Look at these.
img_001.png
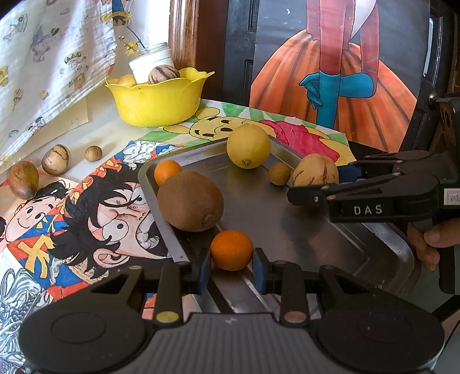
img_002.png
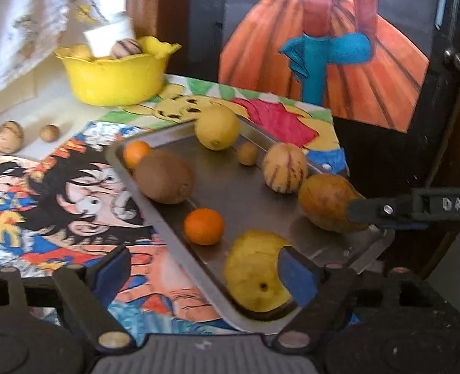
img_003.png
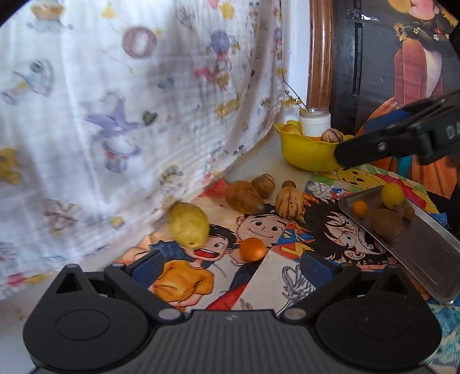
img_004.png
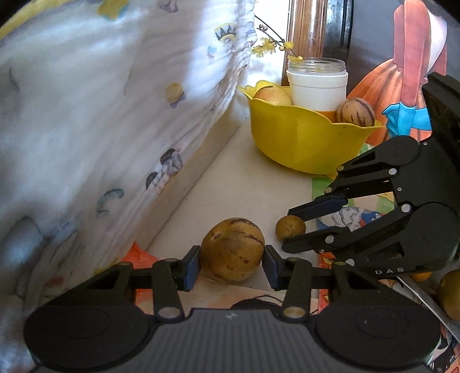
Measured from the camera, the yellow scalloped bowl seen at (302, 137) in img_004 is 9 inches away.
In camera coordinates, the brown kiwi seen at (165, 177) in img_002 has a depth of 11 inches.
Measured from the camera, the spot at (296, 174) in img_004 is 11 inches away.
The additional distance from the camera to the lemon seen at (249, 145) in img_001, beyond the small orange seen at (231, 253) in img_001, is 4 inches.
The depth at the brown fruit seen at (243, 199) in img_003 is 13 inches.
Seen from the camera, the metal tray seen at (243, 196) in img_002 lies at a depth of 13 inches.
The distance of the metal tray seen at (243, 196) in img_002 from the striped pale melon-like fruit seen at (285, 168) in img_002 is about 2 inches.
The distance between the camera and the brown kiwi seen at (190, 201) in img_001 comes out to 7 inches.
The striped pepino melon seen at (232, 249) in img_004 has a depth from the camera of 5 inches.
